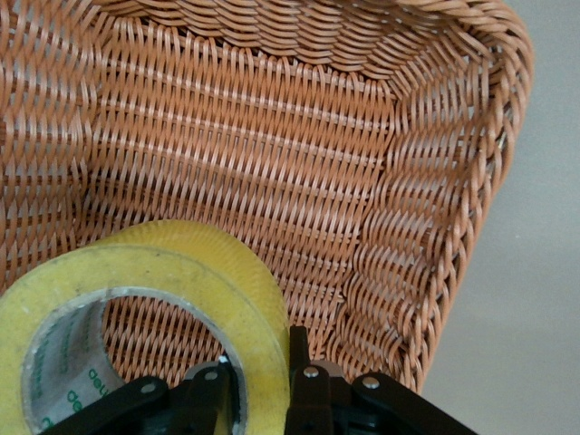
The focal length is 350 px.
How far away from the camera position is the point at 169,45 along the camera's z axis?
7.72 inches

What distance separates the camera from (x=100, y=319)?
0.162 metres

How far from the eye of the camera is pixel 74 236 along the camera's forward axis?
21.0 cm

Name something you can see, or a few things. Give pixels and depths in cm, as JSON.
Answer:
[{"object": "tape", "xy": [195, 276], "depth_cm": 11.1}]

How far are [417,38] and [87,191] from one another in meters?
0.203

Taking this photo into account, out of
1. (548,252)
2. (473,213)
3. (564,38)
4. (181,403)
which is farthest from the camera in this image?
(548,252)

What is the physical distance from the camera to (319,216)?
0.701 feet

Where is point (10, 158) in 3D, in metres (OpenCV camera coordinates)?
(-0.133, -0.029, 0.164)

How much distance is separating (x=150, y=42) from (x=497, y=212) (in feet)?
0.773

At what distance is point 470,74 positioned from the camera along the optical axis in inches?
6.37

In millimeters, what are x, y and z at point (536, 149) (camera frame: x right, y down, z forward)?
(155, -44, 221)

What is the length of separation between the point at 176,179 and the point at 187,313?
0.088 metres

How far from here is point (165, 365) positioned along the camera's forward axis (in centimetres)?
23.6

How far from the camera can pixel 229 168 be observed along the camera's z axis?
0.209 metres

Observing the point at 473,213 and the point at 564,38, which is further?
the point at 564,38

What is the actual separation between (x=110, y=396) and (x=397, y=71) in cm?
19.6

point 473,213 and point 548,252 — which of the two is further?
point 548,252

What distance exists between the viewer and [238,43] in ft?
0.638
